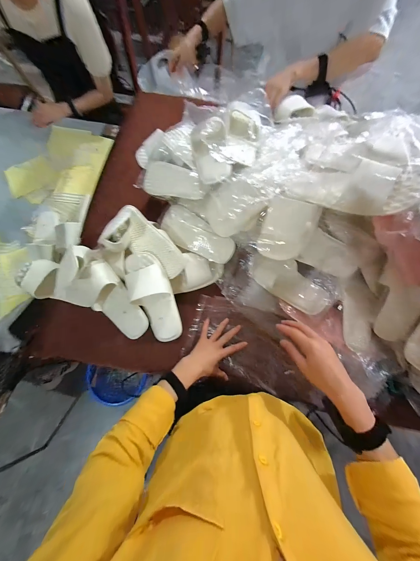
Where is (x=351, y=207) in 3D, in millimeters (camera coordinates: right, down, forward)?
(292, -151, 419)

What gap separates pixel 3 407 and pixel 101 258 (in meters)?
0.790

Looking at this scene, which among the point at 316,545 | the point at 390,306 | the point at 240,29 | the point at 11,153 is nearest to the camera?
the point at 316,545

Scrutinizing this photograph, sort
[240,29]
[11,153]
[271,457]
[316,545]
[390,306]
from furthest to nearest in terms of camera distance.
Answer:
1. [11,153]
2. [240,29]
3. [390,306]
4. [271,457]
5. [316,545]

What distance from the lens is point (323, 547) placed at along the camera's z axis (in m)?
0.171

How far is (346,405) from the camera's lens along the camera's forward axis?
12.41 inches

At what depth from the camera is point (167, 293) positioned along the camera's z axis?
55.1 centimetres

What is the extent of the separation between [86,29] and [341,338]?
4.239 ft

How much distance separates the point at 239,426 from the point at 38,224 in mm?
923

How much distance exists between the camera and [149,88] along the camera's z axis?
105.3cm

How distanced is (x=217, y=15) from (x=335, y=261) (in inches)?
45.16

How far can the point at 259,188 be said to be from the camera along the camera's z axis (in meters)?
0.463

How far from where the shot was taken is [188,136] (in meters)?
0.574

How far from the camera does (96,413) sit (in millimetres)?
1340

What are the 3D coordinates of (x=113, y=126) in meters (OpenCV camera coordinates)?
(-0.407, -0.644, 0.852)

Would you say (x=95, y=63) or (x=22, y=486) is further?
(x=22, y=486)

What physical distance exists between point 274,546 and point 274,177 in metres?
0.559

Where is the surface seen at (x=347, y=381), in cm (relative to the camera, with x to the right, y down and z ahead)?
(22.1, 16.3, 32.7)

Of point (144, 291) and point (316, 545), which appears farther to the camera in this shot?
point (144, 291)

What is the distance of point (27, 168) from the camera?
775mm

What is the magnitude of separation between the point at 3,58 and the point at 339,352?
2183 millimetres

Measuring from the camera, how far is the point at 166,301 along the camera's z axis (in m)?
0.552
